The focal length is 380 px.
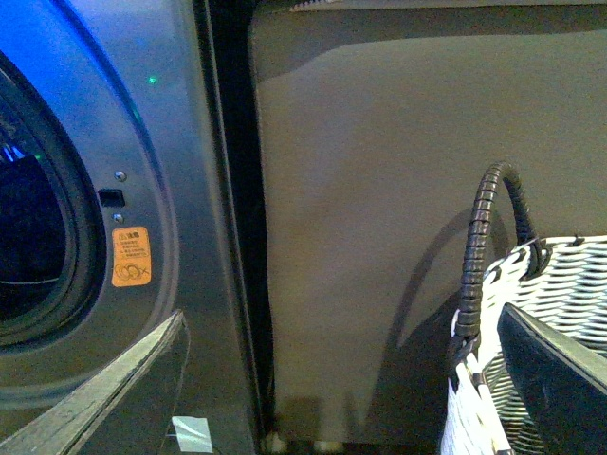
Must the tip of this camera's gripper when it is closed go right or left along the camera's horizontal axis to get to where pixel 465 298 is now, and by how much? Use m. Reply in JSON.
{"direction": "right", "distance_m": 0.080}

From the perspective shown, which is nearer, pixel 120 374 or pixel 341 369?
pixel 120 374

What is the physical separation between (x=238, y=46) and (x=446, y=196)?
201mm

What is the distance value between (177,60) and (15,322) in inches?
13.49

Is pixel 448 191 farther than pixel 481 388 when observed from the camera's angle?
Yes

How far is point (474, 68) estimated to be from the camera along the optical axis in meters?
0.263

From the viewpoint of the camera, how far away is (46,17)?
23.7 cm

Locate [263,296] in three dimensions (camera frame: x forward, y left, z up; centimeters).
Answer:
(40.4, 4.4, -6.8)

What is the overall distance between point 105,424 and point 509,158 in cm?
31.4

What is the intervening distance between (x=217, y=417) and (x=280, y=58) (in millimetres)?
385

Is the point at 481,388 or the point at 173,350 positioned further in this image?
the point at 481,388

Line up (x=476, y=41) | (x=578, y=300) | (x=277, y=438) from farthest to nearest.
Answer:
(x=277, y=438) → (x=578, y=300) → (x=476, y=41)

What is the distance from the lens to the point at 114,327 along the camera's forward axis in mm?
377

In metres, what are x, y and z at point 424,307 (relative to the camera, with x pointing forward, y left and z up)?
(0.371, -0.118, -0.074)

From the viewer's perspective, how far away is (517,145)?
0.289m

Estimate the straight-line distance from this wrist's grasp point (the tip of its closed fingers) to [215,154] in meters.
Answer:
0.215

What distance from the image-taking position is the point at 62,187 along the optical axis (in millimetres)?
309

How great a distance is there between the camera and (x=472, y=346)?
0.203 metres

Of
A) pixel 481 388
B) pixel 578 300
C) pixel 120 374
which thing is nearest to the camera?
pixel 120 374

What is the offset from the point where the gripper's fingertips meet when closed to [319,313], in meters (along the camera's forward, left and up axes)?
(0.286, -0.008, -0.060)

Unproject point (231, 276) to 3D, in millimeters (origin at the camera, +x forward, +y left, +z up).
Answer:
(344, 66, -40)

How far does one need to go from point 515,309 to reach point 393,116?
8.49 inches

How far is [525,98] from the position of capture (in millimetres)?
271

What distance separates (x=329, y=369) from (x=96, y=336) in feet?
0.815

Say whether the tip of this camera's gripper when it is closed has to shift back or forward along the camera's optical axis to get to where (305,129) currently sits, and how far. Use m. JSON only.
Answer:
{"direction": "forward", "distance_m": 0.190}

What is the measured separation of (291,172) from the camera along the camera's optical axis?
309 mm

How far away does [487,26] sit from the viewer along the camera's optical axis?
250 millimetres
